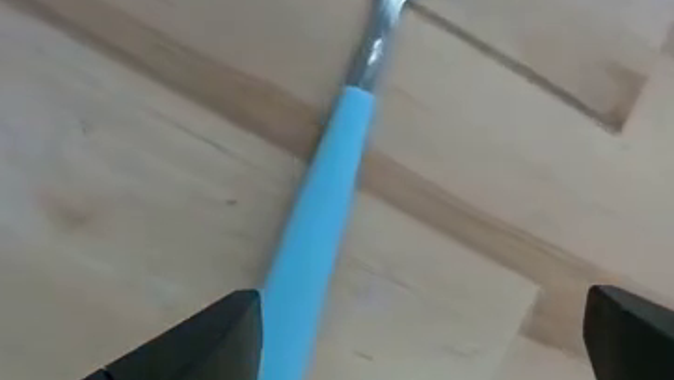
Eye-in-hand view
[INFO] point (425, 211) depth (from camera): 15 cm
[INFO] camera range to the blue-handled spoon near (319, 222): 14 cm
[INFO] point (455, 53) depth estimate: 15 cm
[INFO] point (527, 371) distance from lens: 15 cm
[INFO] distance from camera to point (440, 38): 15 cm
